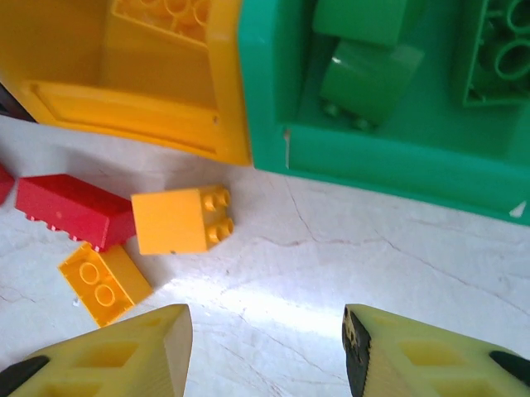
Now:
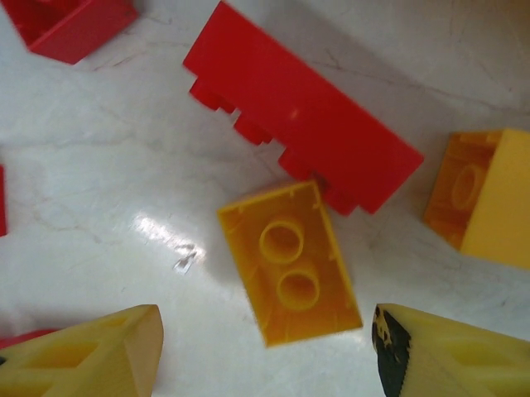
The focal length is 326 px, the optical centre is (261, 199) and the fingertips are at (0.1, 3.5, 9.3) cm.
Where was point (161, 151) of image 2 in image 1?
[47, 242]
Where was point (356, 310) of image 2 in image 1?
[127, 298]
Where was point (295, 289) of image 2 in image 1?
[107, 295]
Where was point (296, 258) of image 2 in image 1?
[98, 279]
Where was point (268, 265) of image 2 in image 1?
[88, 286]
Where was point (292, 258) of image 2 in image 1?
[96, 279]
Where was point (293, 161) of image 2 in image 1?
[72, 234]
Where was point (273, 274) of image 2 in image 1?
[92, 290]
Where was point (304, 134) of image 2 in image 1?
[66, 222]
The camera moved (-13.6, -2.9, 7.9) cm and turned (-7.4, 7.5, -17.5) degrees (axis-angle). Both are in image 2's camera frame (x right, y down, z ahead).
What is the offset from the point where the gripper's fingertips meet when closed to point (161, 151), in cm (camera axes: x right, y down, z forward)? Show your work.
In image 1: (47, 242)
Lens distortion: small
Corrected for the turn = (47, 242) rotated by (7.4, -7.5, 17.5) degrees = (-18, 122)
Parallax in x = -18 - 161 = -179 px
Pixels from centre = -18 - 261 = -279 px
Depth = (focal length * move right - pixels from centre * move ahead) / parallax = (326 * (-13.6) - (-279) * 7.9) / (-179) = (-4433.6 - (-2204.1)) / (-179) = -2229.5 / (-179) = 12.5 cm
Right of the camera = (x - centre x) * depth / focal length = (161 - 261) * 12.5 / 326 = -3.8 cm
Down from the camera = (y - centre y) * depth / focal length = (151 - 199) * 12.5 / 326 = -1.8 cm
From the fingertips = (right, down, depth) - fingertips = (-3.8, -1.8, 12.5) - (0.1, 3.5, 9.3) = (-3.9, -5.3, 3.2) cm
Between the fingers? no
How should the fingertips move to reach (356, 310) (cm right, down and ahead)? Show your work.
In image 1: (127, 298)
Lens distortion: small
Corrected for the turn = (127, 298) rotated by (7.4, -7.5, 17.5) degrees = (59, 206)
Parallax in x = 59 - 356 = -297 px
Pixels from centre = 59 - 261 = -202 px
Depth = (focal length * move right - pixels from centre * move ahead) / parallax = (326 * (-13.6) - (-202) * 7.9) / (-297) = (-4433.6 - (-1595.8)) / (-297) = -2837.8 / (-297) = 9.6 cm
Right of the camera = (x - centre x) * depth / focal length = (356 - 261) * 9.6 / 326 = 2.8 cm
Down from the camera = (y - centre y) * depth / focal length = (310 - 199) * 9.6 / 326 = 3.3 cm
From the fingertips = (right, down, depth) - fingertips = (2.8, 3.3, 9.6) - (0.1, 3.5, 9.3) = (2.7, -0.2, 0.3) cm
Between the fingers? maybe
